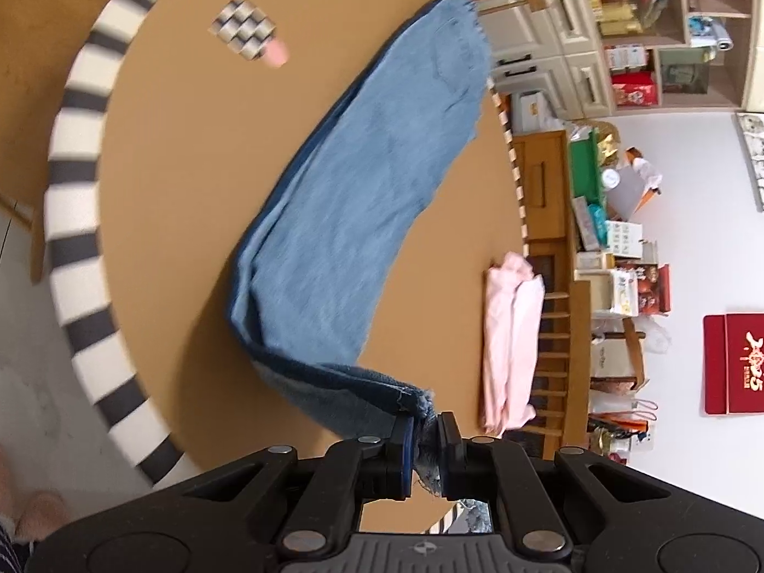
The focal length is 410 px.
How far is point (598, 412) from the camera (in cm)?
126.5
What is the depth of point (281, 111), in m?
0.285
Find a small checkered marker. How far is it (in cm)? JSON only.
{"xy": [246, 30], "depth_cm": 23.7}
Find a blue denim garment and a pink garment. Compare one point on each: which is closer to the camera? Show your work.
Blue denim garment: pixel (316, 255), depth ≈ 32.2 cm
Pink garment: pixel (514, 292), depth ≈ 69.1 cm
Compare the depths: 32.2 < 69.1
Closer: blue denim garment
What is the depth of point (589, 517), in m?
0.070
